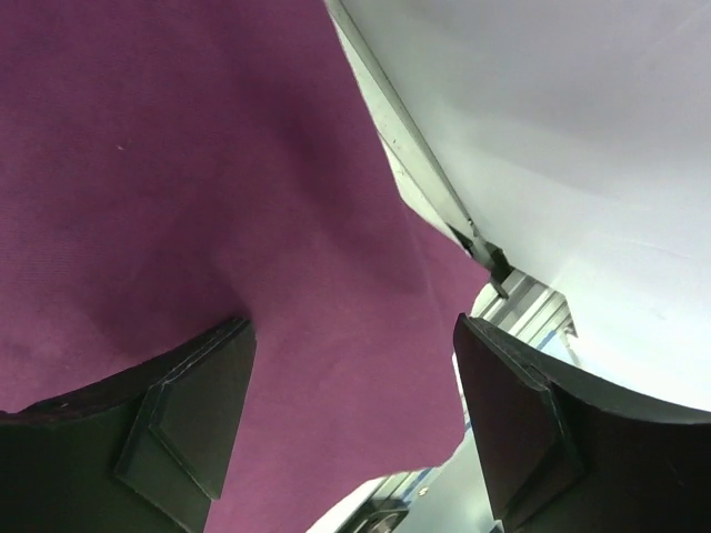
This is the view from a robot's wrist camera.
> From where this photo was taken, how far away is the cloth seen at column 196, row 178? Use meters.
About 0.114 meters
> Give the horizontal offset in the image from the fingertips to the cloth seen at column 196, row 178. Use meters.
Left: 0.038 meters
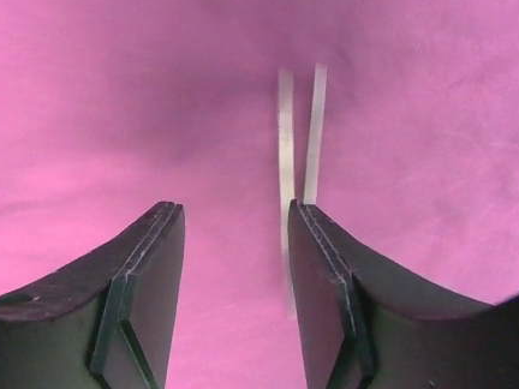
> From where this photo was taken, how far away is the cloth seen at column 77, row 29? Use meters.
About 0.128 meters
> Give the horizontal offset in the image from the fingertips to the cloth seen at column 77, row 29. Use meters.
Left: 0.040 meters
